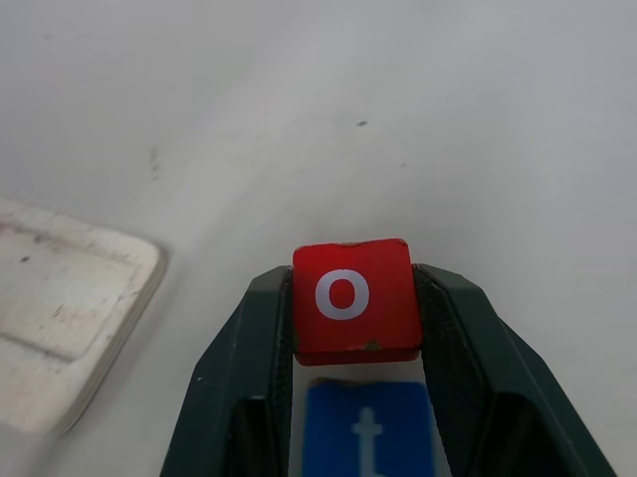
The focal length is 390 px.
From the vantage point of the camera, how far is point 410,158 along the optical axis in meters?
0.142

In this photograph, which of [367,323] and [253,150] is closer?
[367,323]

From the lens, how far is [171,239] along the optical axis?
5.11 inches

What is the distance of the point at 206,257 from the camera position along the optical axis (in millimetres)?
127

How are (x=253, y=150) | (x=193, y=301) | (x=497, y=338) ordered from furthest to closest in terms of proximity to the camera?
(x=253, y=150), (x=193, y=301), (x=497, y=338)

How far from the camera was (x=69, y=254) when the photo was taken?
12.7 cm

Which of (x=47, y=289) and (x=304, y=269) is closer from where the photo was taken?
(x=304, y=269)

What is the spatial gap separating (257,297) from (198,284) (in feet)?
0.165

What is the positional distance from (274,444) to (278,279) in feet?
0.116

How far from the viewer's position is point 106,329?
0.370 ft

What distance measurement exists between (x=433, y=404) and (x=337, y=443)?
27mm

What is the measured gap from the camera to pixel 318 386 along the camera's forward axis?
10.3 centimetres

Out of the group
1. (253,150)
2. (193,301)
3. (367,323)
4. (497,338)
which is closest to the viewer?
(497,338)

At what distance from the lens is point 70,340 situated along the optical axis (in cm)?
11.2

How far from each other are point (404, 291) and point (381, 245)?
0.013m

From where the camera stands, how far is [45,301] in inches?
4.66

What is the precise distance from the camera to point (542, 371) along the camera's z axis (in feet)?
0.205

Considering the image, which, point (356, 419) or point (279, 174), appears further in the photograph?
point (279, 174)

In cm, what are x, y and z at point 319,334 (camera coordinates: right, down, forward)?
(0.2, 2.2, 8.9)

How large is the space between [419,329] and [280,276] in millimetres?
34

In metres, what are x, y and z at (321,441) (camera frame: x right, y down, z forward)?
(0.002, 0.049, 0.095)

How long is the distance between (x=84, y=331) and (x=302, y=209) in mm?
76

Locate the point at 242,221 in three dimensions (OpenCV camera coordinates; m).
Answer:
(-0.024, -0.006, 0.133)
